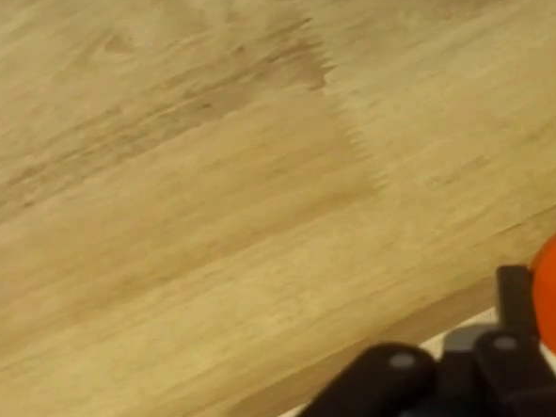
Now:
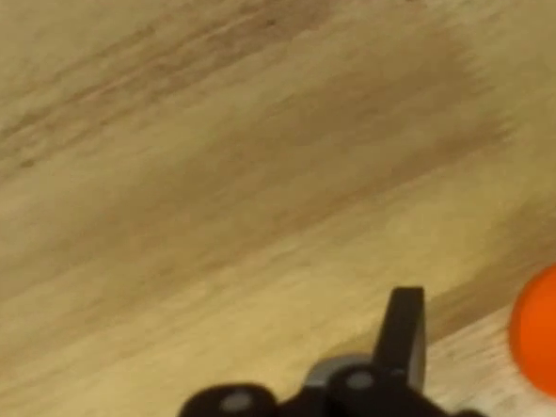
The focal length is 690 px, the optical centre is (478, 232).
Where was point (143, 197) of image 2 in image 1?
[112, 230]
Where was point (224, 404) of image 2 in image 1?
on the gripper
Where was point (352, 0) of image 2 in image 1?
[267, 89]
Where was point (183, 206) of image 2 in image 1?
[141, 237]
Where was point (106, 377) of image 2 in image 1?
[86, 355]
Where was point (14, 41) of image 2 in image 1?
[17, 116]
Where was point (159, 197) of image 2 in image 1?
[124, 230]
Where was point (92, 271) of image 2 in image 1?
[76, 281]
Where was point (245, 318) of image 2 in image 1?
[185, 316]
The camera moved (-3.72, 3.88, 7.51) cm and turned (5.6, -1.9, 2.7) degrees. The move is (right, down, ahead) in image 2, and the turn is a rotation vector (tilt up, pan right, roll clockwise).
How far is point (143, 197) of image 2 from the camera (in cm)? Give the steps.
Match in image 1: (112, 230)
Lens distortion: small
With the camera's turn undone = (112, 230) rotated by (-5.6, 1.9, -2.7) degrees = (141, 314)
Disparity in y = 314 - 197 = 117 px
Pixels from centre = 314 - 232 = 82 px
Depth = (focal length · move down - pixels from centre · move ahead) / disparity = (690 · 3.88 - 82 · 7.51) / 117 = (2677.2 - 615.82) / 117 = 2061.38 / 117 = 17.6 cm
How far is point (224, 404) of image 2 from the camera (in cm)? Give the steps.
Match in image 1: it moves with the camera, so can't triangulate
Depth ≈ 10.5 cm
